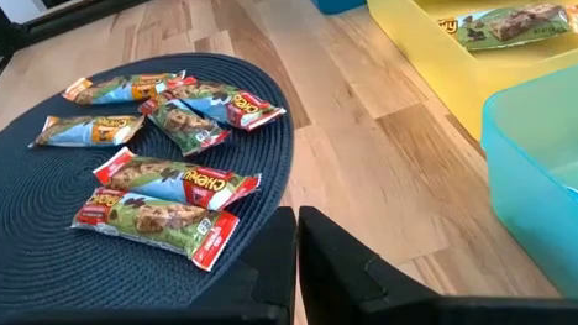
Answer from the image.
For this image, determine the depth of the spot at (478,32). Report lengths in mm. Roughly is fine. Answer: 328 mm
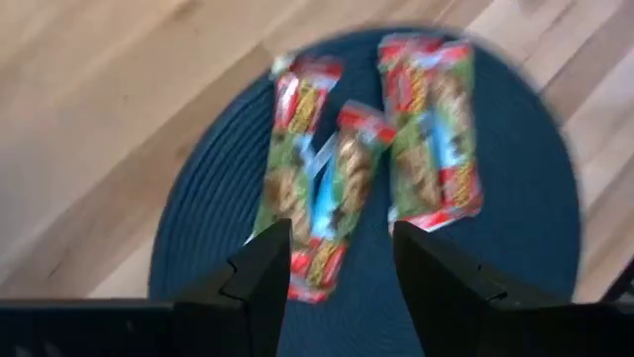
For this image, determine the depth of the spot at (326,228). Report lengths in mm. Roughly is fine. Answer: 215 mm
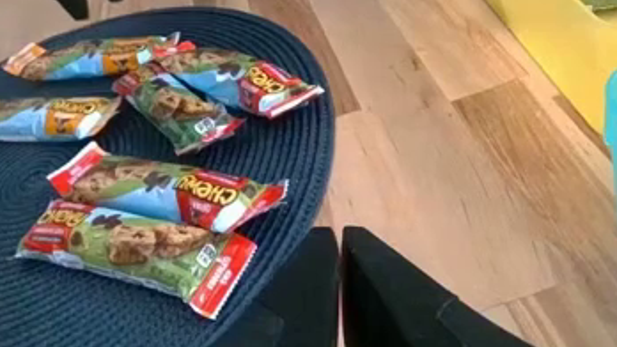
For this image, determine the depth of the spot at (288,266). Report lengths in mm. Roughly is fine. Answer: 91 mm
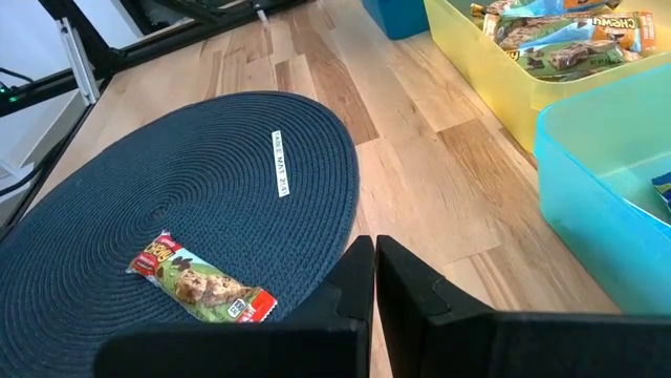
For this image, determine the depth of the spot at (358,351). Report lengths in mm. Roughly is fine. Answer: 40 mm
